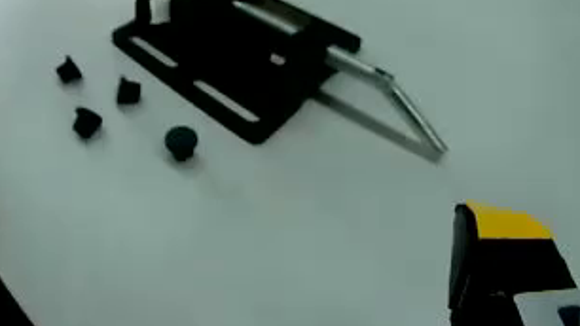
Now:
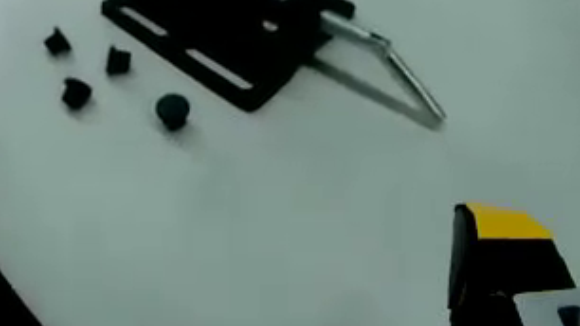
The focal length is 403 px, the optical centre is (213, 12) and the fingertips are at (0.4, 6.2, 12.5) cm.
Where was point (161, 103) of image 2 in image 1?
[170, 134]
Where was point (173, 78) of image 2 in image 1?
[182, 110]
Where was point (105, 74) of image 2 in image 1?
[115, 104]
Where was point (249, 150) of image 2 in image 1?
[255, 180]
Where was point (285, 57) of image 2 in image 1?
[291, 91]
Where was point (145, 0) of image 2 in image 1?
[155, 32]
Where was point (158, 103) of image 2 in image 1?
[167, 134]
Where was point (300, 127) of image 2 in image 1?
[305, 159]
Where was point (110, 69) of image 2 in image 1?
[121, 99]
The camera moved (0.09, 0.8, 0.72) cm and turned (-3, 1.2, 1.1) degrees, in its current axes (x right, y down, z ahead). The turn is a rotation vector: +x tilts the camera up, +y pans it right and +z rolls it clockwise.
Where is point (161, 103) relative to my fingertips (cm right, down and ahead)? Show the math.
Same point in image 1: (170, 134)
Lens distortion: small
Without the rotation = (170, 134) rotated by (3, -1.2, -1.1) degrees = (164, 112)
Shift in y = 112 - 103 = 9 px, too small to triangulate
Estimated depth ~ 21.7 cm
Right of the camera = (x - centre x) * depth / focal length = (161 - 213) * 21.7 / 403 = -2.8 cm
Down from the camera = (y - centre y) * depth / focal length = (103 - 12) * 21.7 / 403 = 4.9 cm
From the fingertips = (right, down, depth) - fingertips = (-2.8, 4.9, 21.7) - (0.4, 6.2, 12.5) = (-3.2, -1.3, 9.2) cm
Between the fingers? no
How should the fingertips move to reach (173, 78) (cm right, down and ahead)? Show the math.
Same point in image 1: (182, 110)
Lens distortion: small
Without the rotation = (182, 110) rotated by (3, -1.2, -1.1) degrees = (176, 89)
Shift in y = 89 - 78 = 11 px
Pixels from centre = 89 - 12 = 77 px
Depth = (focal length * move down - pixels from centre * move ahead) / shift = (403 * 0.8 - 77 * 0.72) / 11 = (322.4 - 55.44) / 11 = 266.96 / 11 = 24.3 cm
Right of the camera = (x - centre x) * depth / focal length = (173 - 213) * 24.3 / 403 = -2.4 cm
Down from the camera = (y - centre y) * depth / focal length = (78 - 12) * 24.3 / 403 = 4.0 cm
From the fingertips = (right, down, depth) - fingertips = (-2.4, 4.0, 24.3) - (0.4, 6.2, 12.5) = (-2.8, -2.2, 11.8) cm
Between the fingers? no
